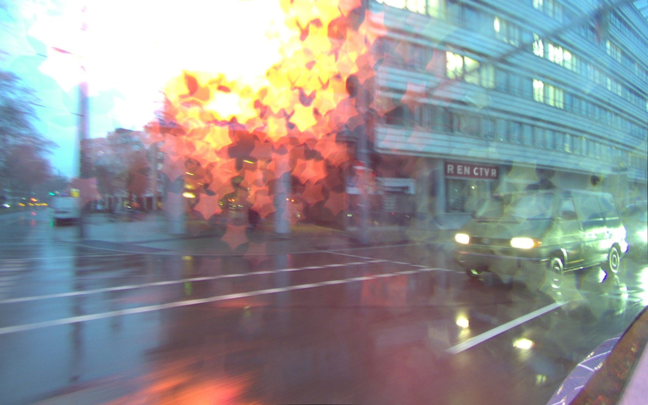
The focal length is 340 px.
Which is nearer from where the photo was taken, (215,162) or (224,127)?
(224,127)

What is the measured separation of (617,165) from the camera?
88.9ft

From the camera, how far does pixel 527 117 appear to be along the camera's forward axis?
23.3 metres

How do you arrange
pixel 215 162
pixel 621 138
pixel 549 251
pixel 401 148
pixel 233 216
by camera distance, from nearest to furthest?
1. pixel 549 251
2. pixel 401 148
3. pixel 215 162
4. pixel 233 216
5. pixel 621 138

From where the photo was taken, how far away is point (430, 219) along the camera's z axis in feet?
67.3

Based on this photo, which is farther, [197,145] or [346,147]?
[346,147]

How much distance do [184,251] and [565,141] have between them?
29.1m

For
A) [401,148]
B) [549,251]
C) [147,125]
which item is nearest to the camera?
[549,251]

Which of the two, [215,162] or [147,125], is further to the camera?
[215,162]

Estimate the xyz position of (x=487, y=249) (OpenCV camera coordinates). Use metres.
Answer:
(3.37, 0.99, 6.71)

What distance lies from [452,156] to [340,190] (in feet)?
22.7

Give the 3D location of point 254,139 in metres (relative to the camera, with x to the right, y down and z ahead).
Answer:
(-3.36, -2.94, 17.32)

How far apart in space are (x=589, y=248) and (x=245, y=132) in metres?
13.7

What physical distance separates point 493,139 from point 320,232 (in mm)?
12843

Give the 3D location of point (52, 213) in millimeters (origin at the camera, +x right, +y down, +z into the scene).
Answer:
(-18521, 990, 23238)

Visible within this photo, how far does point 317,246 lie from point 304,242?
107cm

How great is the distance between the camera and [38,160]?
53984 millimetres

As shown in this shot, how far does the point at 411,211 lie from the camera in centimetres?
2126

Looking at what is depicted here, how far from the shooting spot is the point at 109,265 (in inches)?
353

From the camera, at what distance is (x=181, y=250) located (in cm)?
1216

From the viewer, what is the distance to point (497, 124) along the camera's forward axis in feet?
72.4

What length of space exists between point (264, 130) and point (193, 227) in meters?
7.56

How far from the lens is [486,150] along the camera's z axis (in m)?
21.3
